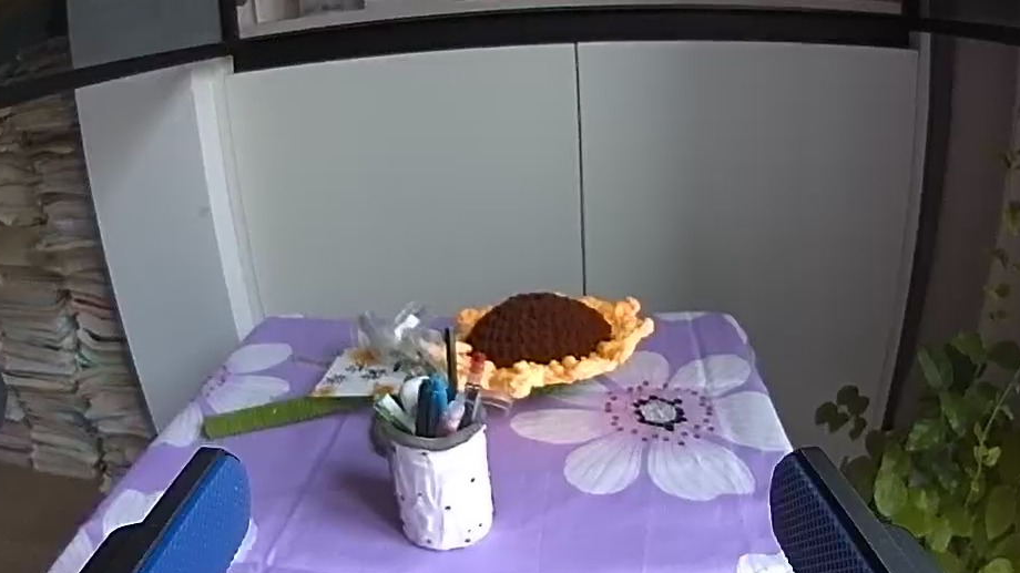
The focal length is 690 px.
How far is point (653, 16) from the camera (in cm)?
89.3
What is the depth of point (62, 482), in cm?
125.9
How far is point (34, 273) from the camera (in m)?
1.12
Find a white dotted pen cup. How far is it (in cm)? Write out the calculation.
Pixel: (440, 476)
Edges: (393, 486), (489, 477)
Span in the image = √((489 − 393)² + (486 − 477)²) = 96 px
Real span ≈ 6.6 cm
Depth = focal length × real span / span in the image = 690 × 6.6 / 96 = 47.4 cm
